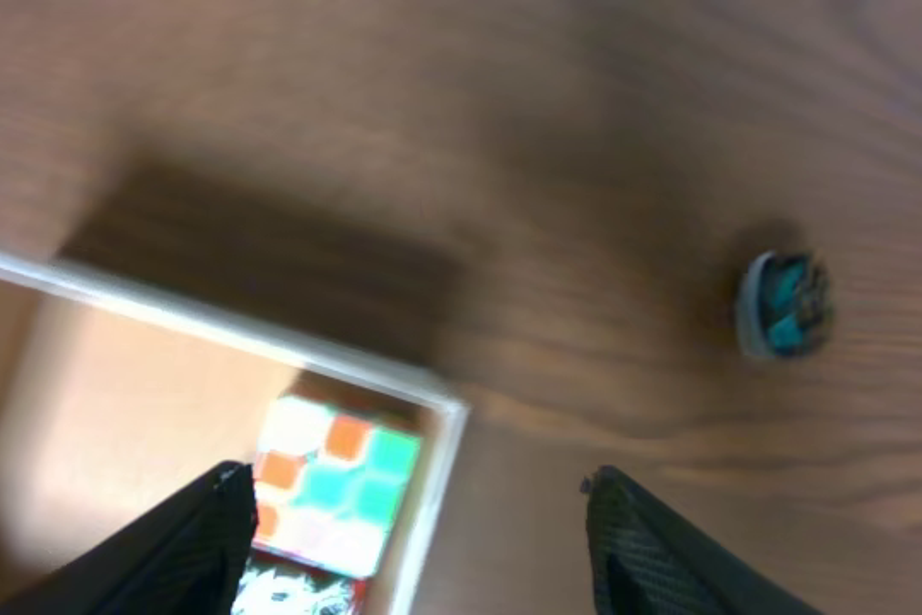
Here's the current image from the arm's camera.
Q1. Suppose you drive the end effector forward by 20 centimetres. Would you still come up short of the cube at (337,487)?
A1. no

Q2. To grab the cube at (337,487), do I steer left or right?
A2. left

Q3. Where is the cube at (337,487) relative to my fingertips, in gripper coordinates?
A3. left by 3.0 centimetres, then down by 8.1 centimetres, then forward by 9.2 centimetres

